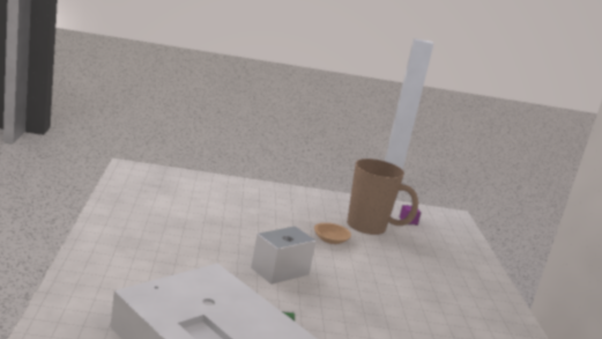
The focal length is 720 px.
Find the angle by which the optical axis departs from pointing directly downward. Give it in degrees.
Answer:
70
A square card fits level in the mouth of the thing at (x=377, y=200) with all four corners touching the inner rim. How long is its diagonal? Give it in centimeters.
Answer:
7.3
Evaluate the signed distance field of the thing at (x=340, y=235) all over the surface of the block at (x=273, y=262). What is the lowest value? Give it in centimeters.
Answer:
7.8
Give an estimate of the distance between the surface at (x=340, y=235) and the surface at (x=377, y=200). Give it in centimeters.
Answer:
7.6
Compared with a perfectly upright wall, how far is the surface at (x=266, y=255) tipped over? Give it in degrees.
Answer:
0
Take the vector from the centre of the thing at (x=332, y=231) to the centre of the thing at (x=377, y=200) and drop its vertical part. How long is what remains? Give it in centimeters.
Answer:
9.1
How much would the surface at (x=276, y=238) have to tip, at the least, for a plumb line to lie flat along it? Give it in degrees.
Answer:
90
